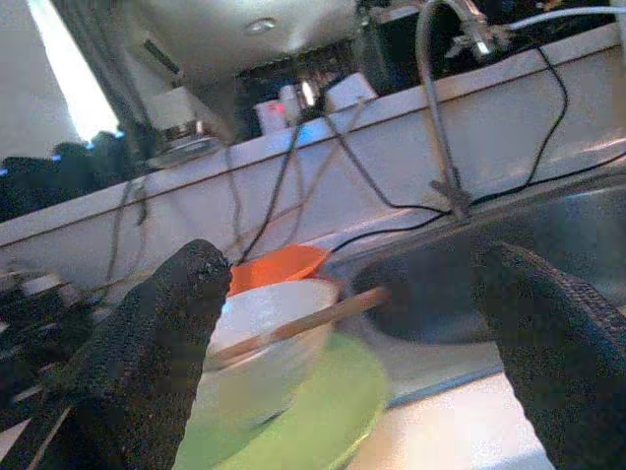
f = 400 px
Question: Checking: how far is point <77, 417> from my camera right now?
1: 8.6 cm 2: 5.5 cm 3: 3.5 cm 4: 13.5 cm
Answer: 2

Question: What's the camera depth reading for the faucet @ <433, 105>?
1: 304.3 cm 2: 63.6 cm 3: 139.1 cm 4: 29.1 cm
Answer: 2

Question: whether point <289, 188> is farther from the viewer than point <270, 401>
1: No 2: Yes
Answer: 2

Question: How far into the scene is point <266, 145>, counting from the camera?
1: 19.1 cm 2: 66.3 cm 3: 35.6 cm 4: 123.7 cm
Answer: 2

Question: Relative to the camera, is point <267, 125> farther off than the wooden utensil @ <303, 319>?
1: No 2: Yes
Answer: 2

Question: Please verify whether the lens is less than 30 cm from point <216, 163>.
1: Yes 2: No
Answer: 2

